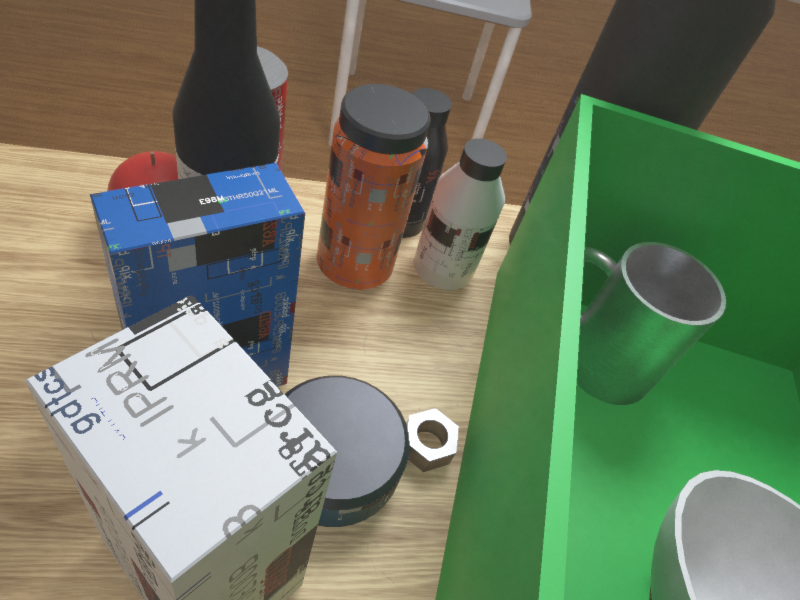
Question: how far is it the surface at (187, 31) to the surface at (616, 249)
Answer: 188.1 centimetres

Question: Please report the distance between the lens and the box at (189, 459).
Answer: 20.4 centimetres

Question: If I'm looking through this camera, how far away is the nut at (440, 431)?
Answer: 40.6 centimetres

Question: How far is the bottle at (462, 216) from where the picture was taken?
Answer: 43.8 centimetres

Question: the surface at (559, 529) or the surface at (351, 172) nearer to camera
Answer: the surface at (559, 529)

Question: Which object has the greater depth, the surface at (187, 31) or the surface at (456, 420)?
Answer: the surface at (187, 31)

